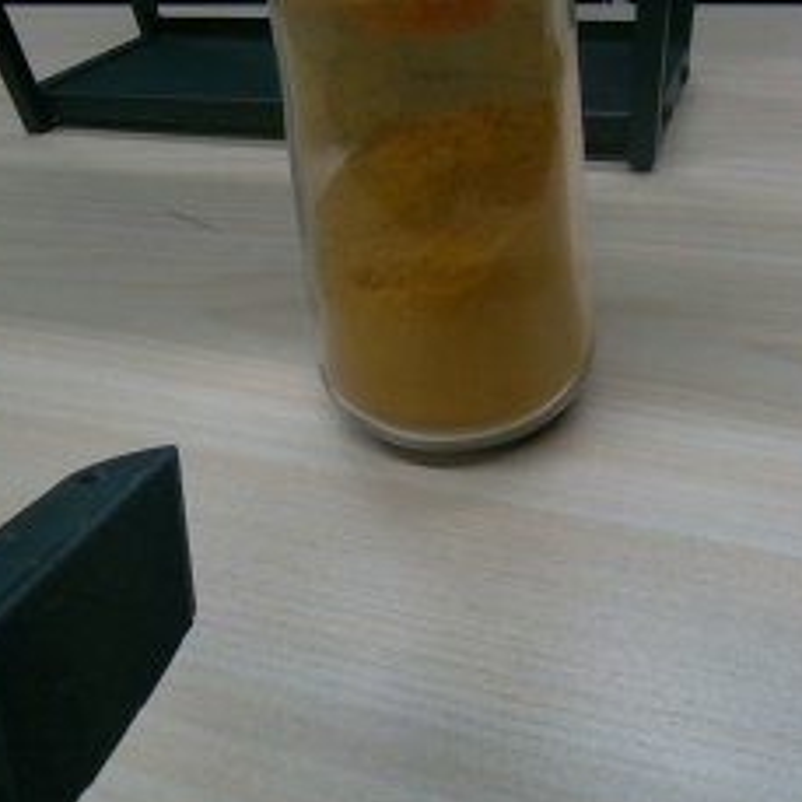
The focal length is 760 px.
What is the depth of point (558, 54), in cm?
19.2
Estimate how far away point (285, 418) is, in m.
0.26
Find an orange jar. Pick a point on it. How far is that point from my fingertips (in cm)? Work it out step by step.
Where the fingertips would meet: pixel (529, 464), depth ≈ 11.2 cm
Orange jar: pixel (446, 211), depth ≈ 19.7 cm
Ahead = object depth − fingertip depth = 19.7 − 11.2 = 8.5 cm
Right of the fingertips ≈ -1.5 cm
Down from the fingertips ≈ -6.0 cm
Total distance = √(ahead² + right² + down²) = √(8.5² + (-1.5)² + (-6.0)²) = 10.5 cm
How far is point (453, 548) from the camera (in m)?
0.21
